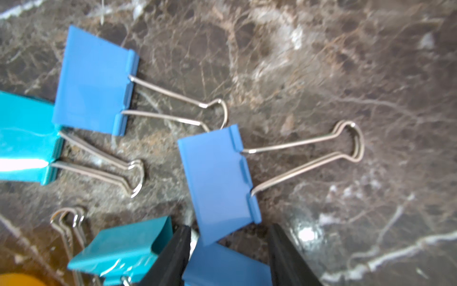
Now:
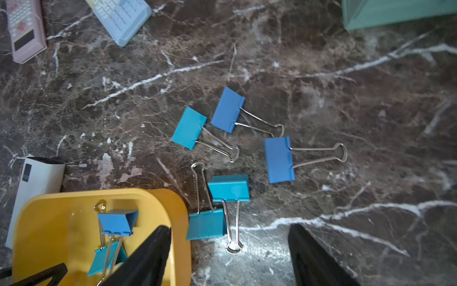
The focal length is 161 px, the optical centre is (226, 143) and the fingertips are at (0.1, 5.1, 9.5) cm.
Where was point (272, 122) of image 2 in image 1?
[203, 98]
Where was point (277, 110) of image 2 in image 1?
[209, 71]
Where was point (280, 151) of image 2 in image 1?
[220, 161]
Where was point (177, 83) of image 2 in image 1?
[3, 46]
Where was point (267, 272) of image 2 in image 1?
out of view
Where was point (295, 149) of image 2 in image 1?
[256, 150]
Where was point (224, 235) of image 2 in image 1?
out of view
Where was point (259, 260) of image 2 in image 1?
out of view
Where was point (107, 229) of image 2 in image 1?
out of view
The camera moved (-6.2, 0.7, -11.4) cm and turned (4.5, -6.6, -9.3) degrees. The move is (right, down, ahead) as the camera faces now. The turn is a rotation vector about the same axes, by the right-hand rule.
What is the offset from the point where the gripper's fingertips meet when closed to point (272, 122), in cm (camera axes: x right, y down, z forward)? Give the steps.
Match in image 1: (203, 98)
Lens distortion: small
With the camera's turn undone = (203, 98) rotated by (-4.5, 6.6, 9.3) degrees = (228, 110)
Parallax in x = 228 - 272 = -44 px
Pixels from centre = 228 - 226 = 2 px
Depth = (focal length · move right - pixels from centre · move ahead) / parallax = (161 · (-6.2) - 2 · (-11.4)) / (-44) = (-998.2 - (-22.8)) / (-44) = -975.4 / (-44) = 22.2 cm
Right of the camera ≈ 6.4 cm
Down from the camera ≈ -2.7 cm
Offset = (right, down, depth) - fingertips = (6.4, -2.7, 22.2) - (0.1, 5.1, 9.5) = (6.3, -7.8, 12.7) cm
Between the fingers? no
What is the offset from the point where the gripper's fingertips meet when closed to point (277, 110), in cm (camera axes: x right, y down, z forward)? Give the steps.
Match in image 1: (209, 71)
Lens distortion: small
With the camera's turn undone = (209, 71) rotated by (-4.5, 6.6, 9.3) degrees = (238, 85)
Parallax in x = 238 - 277 = -39 px
Pixels from centre = 238 - 226 = 12 px
Depth = (focal length · move right - pixels from centre · move ahead) / parallax = (161 · (-6.2) - 12 · (-11.4)) / (-39) = (-998.2 - (-136.8)) / (-39) = -861.4 / (-39) = 22.1 cm
Right of the camera ≈ 7.0 cm
Down from the camera ≈ -4.2 cm
Offset = (right, down, depth) - fingertips = (7.0, -4.2, 22.1) - (0.1, 5.1, 9.5) = (6.9, -9.3, 12.6) cm
Between the fingers? no
